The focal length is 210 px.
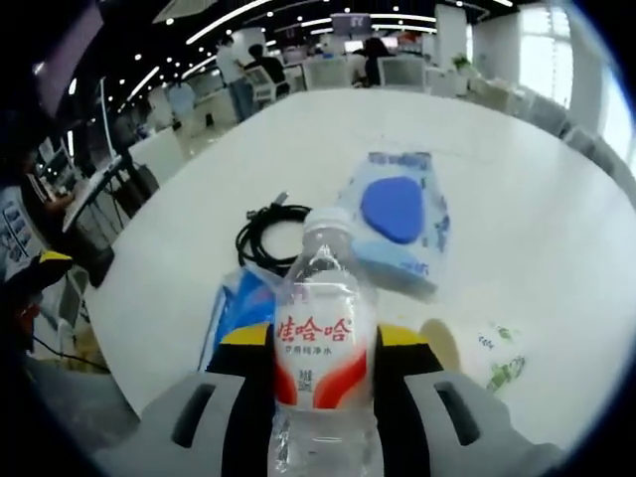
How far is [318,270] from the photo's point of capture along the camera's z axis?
0.314 ft

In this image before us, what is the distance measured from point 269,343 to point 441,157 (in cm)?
38.0

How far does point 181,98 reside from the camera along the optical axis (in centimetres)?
341.3

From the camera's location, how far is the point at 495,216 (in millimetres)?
212

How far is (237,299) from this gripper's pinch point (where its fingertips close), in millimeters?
87

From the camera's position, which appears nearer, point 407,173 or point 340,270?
point 340,270

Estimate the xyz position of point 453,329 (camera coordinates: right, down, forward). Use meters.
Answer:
(0.112, 0.081, 0.142)

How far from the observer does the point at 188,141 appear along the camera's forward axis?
343.6 cm

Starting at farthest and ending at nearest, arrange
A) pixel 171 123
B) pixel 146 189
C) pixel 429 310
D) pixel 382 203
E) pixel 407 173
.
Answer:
1. pixel 171 123
2. pixel 146 189
3. pixel 407 173
4. pixel 382 203
5. pixel 429 310

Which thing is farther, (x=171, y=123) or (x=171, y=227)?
(x=171, y=123)

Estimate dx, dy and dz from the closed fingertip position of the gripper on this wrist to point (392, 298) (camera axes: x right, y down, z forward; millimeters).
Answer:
(50, 1, 47)

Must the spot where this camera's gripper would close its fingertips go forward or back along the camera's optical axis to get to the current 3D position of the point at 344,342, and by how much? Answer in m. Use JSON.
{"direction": "back", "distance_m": 0.051}

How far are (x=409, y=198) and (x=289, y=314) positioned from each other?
0.211m

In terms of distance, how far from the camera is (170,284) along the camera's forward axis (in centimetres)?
21.8

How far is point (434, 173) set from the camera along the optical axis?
0.863ft

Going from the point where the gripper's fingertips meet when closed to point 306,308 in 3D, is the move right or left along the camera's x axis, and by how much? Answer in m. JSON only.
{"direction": "left", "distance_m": 0.018}

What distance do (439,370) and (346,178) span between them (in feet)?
0.914

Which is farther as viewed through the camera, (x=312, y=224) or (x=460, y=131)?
(x=460, y=131)

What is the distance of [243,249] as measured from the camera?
0.775ft

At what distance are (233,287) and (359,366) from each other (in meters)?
0.141

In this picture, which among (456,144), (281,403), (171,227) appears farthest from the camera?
(456,144)

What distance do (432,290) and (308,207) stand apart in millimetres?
167

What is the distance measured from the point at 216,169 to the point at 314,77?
7.301ft

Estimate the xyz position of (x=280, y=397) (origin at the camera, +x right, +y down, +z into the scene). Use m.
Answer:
(-0.018, 0.072, 0.071)

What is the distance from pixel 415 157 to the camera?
0.277 metres

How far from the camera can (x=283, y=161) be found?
1.217ft

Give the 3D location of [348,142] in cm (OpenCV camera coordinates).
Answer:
(5.1, -18.2, 38.7)
